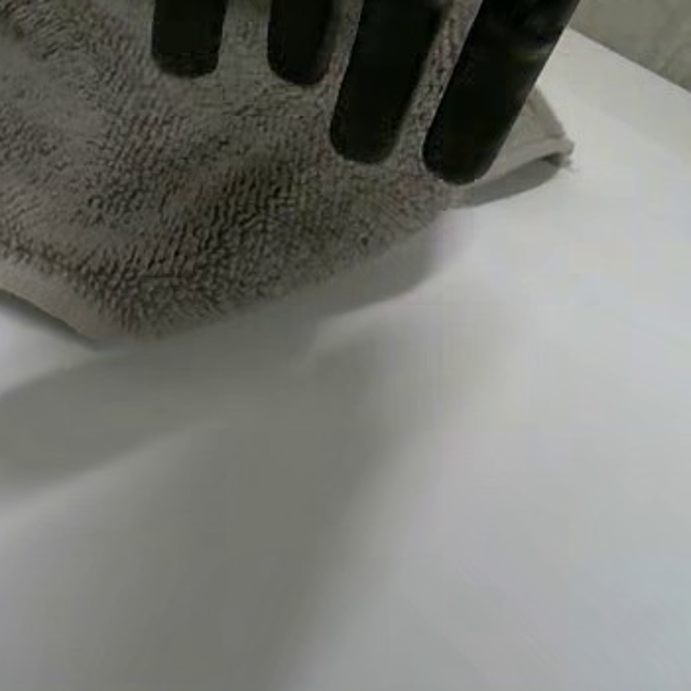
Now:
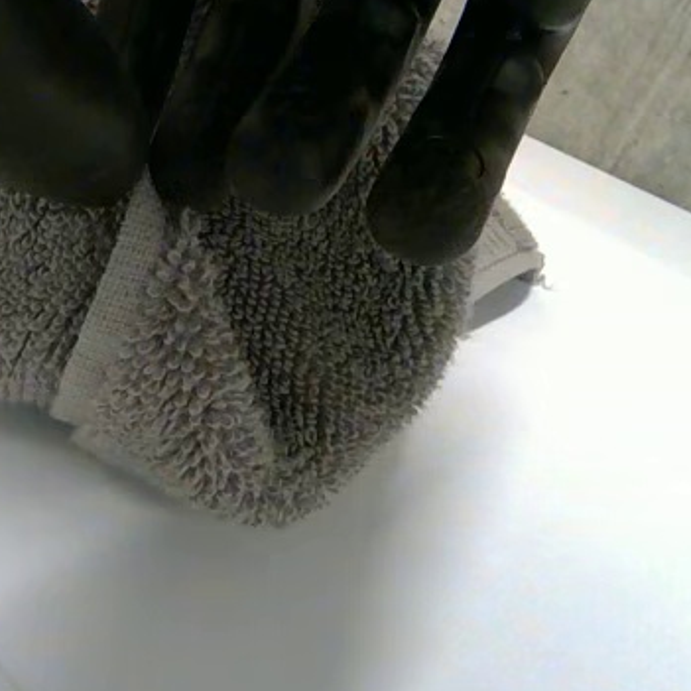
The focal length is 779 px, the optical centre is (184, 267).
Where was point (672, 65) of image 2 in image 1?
out of view
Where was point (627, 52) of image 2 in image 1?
out of view
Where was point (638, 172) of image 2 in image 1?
[686, 74]
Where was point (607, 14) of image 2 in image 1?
out of view
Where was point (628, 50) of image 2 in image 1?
out of view
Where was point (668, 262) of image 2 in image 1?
out of view
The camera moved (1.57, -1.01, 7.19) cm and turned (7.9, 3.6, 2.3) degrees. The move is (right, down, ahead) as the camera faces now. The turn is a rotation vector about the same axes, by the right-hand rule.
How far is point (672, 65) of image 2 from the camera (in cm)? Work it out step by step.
Same point in image 1: out of view, so can't triangulate
Depth by eye ≈ 50.4 cm
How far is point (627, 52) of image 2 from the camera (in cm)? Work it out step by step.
Same point in image 1: out of view, so can't triangulate
Depth by eye ≈ 52.0 cm
